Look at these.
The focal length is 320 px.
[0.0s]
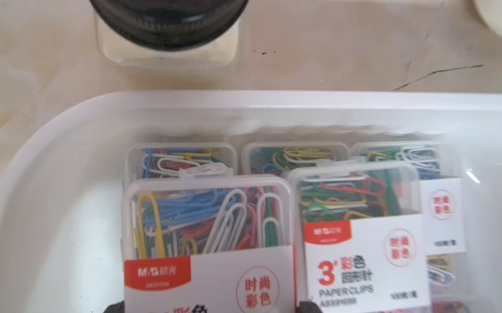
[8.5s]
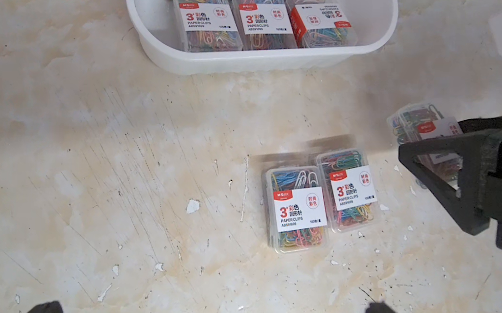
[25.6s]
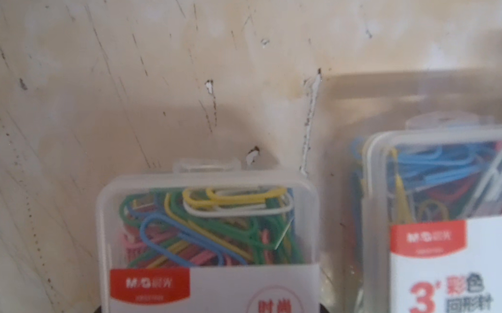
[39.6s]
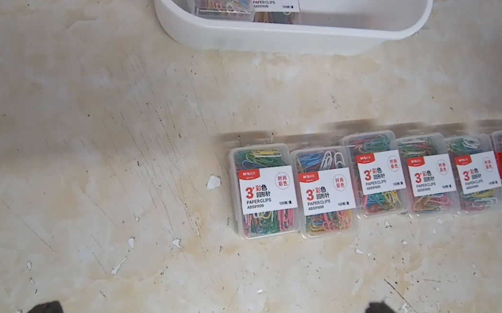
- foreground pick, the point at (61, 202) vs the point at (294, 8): point at (61, 202)
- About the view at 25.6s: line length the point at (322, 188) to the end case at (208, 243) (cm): 4.2
